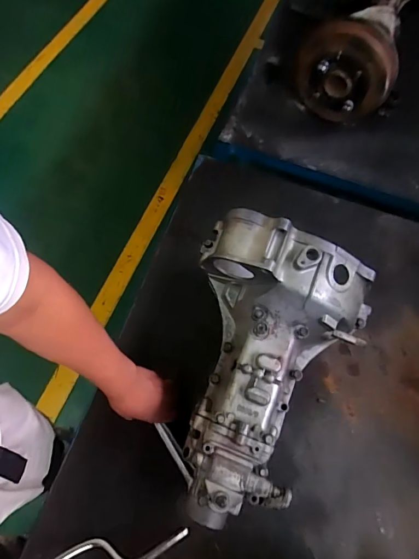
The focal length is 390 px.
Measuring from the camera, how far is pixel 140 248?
63.15 inches

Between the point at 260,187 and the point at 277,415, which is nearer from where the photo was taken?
the point at 277,415

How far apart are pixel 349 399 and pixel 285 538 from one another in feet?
0.884

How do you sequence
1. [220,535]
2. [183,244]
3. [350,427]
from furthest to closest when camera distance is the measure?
[183,244], [350,427], [220,535]

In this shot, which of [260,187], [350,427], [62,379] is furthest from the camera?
[62,379]

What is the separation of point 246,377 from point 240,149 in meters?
0.669

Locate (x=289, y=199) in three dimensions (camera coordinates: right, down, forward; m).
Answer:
(0.195, -0.195, 0.957)

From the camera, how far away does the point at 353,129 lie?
108.5cm

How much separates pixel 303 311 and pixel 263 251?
0.358 feet

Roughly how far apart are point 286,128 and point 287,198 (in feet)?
0.931

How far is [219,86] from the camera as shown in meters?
2.030

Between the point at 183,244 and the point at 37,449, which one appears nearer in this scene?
the point at 37,449

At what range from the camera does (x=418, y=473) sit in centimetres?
70.1

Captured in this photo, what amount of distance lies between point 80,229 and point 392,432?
5.716 ft

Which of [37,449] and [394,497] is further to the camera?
[394,497]

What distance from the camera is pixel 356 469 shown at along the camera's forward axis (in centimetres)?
70.6

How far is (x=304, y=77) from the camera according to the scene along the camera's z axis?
1.013m

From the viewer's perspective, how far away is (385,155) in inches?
41.42

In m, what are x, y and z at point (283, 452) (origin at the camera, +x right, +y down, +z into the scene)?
(0.131, 0.305, 0.689)

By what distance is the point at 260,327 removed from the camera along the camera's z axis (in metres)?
0.574

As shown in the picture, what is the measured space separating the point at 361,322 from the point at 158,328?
0.368 m

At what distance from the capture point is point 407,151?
3.509 feet

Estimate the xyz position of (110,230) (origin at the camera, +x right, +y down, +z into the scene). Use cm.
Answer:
(-51.4, -25.4, 202.5)
